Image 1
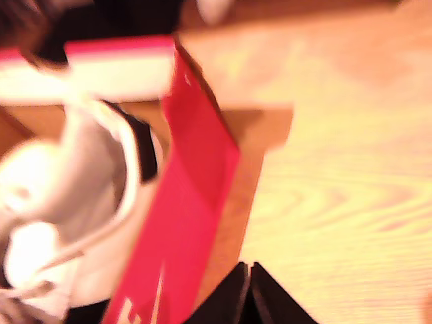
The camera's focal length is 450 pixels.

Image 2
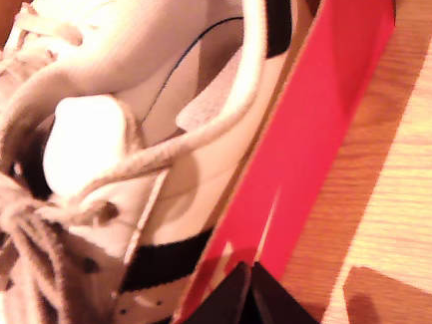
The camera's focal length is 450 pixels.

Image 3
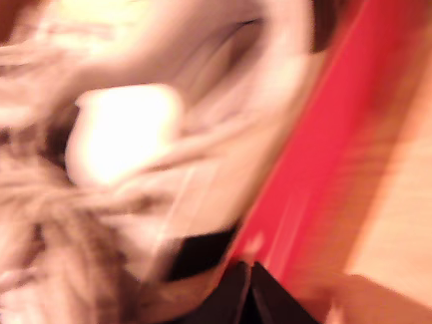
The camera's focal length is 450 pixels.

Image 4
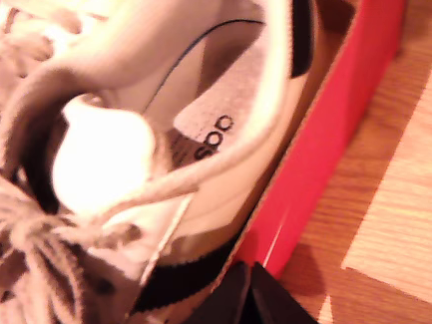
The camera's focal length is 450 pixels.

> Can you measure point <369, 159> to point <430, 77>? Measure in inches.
2.1
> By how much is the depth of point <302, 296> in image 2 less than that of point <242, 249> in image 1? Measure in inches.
4.2
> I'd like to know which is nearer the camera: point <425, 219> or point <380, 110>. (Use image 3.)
point <425, 219>
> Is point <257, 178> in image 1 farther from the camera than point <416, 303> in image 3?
yes
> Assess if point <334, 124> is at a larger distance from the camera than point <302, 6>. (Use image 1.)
no
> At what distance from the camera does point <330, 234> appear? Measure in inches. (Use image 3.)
8.0
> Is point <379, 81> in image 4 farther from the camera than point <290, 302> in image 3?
yes
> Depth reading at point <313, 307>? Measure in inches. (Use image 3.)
7.5
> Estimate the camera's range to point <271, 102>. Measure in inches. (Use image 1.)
14.6
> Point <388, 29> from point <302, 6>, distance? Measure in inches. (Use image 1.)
3.7
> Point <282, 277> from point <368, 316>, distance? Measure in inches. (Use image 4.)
1.5
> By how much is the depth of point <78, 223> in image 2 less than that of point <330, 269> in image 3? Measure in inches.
2.7
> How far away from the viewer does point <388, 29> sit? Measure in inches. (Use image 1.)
14.6
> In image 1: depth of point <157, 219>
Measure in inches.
9.6
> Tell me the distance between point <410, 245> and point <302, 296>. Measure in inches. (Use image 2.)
2.0
